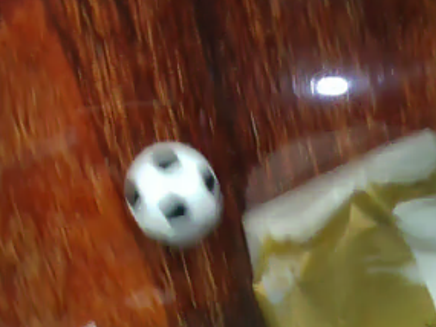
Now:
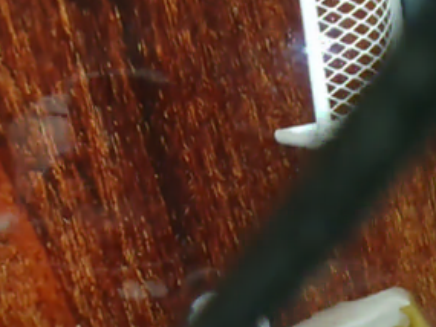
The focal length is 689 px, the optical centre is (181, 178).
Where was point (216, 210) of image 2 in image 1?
[252, 49]
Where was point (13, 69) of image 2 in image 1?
out of view
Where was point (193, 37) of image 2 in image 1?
out of view
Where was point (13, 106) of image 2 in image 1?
out of view
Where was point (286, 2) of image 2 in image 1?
out of view
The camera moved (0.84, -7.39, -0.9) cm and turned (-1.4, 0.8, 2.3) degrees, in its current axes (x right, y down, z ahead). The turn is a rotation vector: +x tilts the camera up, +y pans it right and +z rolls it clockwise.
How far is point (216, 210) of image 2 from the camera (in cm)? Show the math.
Match in image 1: (252, 49)
Lens distortion: small
Corrected for the turn = (252, 49) rotated by (1.4, -0.8, -2.3) degrees = (237, 29)
Parallax in y = 29 − 210 = -181 px
Pixels from centre = 29 − 178 = -149 px
Depth = (focal length × move down − pixels from centre × move ahead) ÷ parallax = (689 × (-7.39) − (-149) × (-0.9)) ÷ (-181) = (-5091.71 − 134.1) ÷ (-181) = -5225.81 ÷ (-181) = 28.9 cm
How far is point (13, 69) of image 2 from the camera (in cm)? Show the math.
Match in image 1: out of view, so can't triangulate
Depth ≈ 27.3 cm
